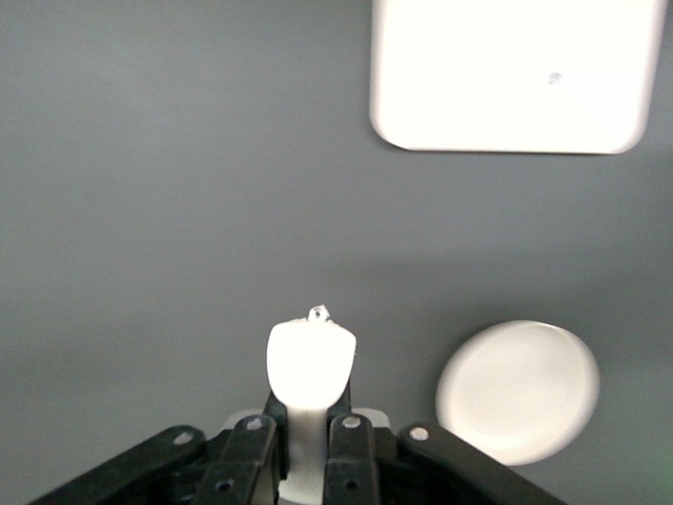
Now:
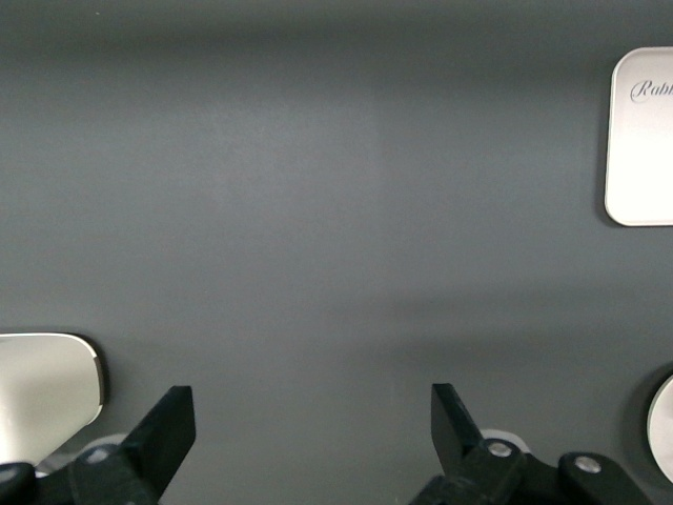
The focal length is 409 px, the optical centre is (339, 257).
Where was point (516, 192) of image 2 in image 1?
[269, 100]
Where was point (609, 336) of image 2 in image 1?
[390, 282]
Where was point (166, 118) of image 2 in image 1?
out of view
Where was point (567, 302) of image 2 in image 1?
[339, 242]
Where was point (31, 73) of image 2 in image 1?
out of view
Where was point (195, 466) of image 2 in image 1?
out of view
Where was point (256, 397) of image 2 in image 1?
out of view
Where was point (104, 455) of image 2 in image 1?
on the gripper
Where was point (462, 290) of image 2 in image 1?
[207, 227]
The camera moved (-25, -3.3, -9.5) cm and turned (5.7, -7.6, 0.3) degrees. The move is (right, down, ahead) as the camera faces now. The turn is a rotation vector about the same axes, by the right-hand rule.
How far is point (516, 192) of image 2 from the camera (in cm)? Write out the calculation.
Match in image 1: (269, 100)
Lens distortion: small
With the camera's turn undone = (269, 100) rotated by (-5.7, 7.6, -0.3) degrees = (325, 147)
Parallax in x = 325 - 516 = -191 px
Pixels from centre = 325 - 339 = -14 px
Depth = (focal length · move right - pixels from centre · move ahead) / parallax = (409 · (-25) - (-14) · (-9.5)) / (-191) = (-10225 - 133) / (-191) = -10358 / (-191) = 54.2 cm
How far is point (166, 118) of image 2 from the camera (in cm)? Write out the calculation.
Match in image 1: out of view, so can't triangulate
Depth by eye ≈ 53.2 cm
